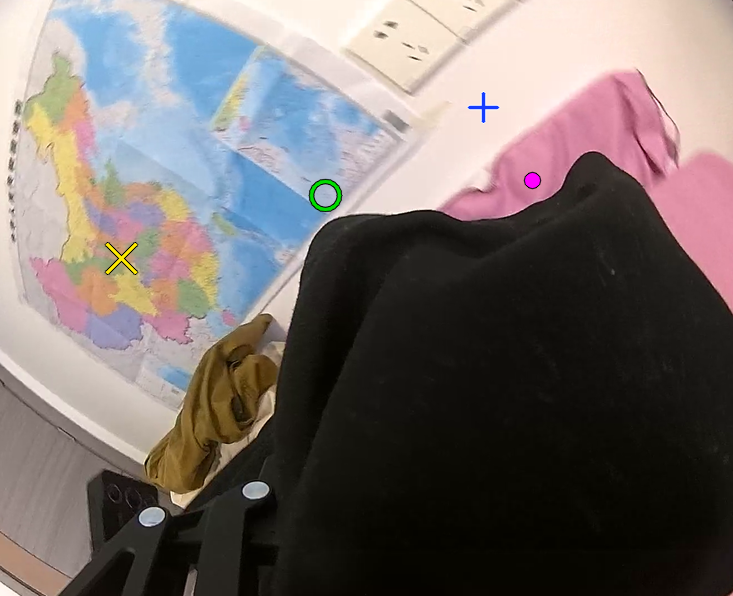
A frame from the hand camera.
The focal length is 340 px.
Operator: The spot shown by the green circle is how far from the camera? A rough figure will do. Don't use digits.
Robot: Sixteen inches
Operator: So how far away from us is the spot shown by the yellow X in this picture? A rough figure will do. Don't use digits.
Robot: Twenty inches
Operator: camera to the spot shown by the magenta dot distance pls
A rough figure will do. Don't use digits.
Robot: Thirteen inches
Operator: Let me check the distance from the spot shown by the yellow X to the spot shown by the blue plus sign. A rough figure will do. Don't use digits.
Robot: Twenty-four inches
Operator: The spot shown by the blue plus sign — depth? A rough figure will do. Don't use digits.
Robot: Twelve inches
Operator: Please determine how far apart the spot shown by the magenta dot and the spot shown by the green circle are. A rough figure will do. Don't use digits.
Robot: Ten inches
